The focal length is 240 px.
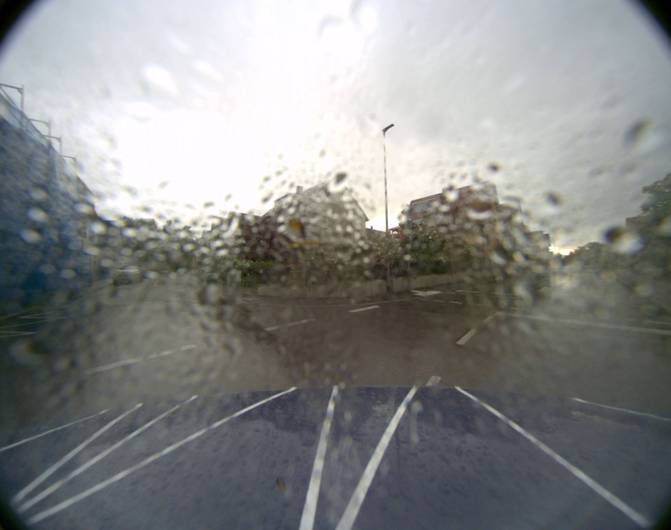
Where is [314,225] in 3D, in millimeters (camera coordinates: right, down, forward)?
(-2191, -4150, 23172)

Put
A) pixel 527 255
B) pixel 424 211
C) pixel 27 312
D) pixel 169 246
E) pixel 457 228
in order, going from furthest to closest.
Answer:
pixel 169 246 → pixel 527 255 → pixel 424 211 → pixel 457 228 → pixel 27 312

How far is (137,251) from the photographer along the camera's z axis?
52.7 meters

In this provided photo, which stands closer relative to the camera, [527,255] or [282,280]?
[282,280]

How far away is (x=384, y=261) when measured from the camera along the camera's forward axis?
10.9m

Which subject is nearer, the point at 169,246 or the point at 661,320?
the point at 661,320

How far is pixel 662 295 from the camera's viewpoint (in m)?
10.5

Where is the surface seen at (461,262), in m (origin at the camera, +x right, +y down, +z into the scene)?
(9.67, -0.36, 18.23)

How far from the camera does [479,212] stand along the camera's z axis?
23683 mm

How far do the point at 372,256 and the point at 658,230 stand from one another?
39163mm

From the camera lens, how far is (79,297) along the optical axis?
41.7ft

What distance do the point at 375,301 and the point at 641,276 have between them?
88.0ft

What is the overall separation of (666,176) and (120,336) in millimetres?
51184

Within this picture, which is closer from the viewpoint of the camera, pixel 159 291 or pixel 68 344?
pixel 68 344

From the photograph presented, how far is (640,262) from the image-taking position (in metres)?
21.9

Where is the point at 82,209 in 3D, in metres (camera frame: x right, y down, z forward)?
(-19.46, -4.45, 18.02)

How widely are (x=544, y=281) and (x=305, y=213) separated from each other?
55.7 meters

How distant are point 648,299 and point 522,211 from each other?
104 ft

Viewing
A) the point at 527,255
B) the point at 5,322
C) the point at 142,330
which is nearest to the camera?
the point at 142,330

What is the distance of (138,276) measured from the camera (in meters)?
21.7

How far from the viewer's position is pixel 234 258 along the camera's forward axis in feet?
58.1

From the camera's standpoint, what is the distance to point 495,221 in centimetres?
2611

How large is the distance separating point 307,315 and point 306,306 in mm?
1757
